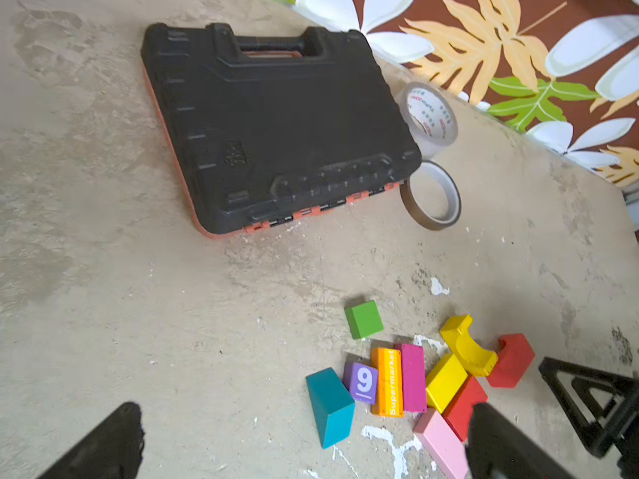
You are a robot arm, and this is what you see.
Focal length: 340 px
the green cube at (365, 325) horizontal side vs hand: Right.
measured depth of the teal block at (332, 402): 294 millimeters.
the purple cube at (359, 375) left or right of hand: Right.
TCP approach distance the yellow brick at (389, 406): 159 millimeters.
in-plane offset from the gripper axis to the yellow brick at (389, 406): Right 82 millimeters and down 198 millimeters.
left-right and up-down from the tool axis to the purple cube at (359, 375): Right 53 millimeters and down 170 millimeters.
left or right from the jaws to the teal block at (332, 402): Right.
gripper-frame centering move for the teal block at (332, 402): Right 25 millimeters and down 168 millimeters.
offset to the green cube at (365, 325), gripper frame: Right 64 millimeters, down 145 millimeters and forward 206 millimeters.
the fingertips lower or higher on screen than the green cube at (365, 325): Lower.
